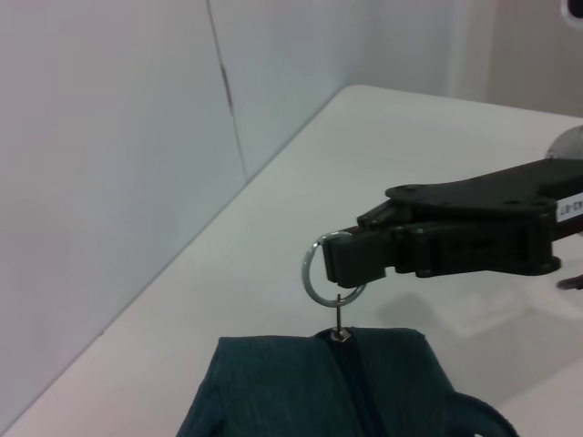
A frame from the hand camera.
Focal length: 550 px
depth at the white panelled wall near <108, 137> - 0.442 m
d(pixel <468, 134>, pixel <351, 93>) - 0.177 m
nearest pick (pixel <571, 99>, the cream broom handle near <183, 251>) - cream broom handle not found
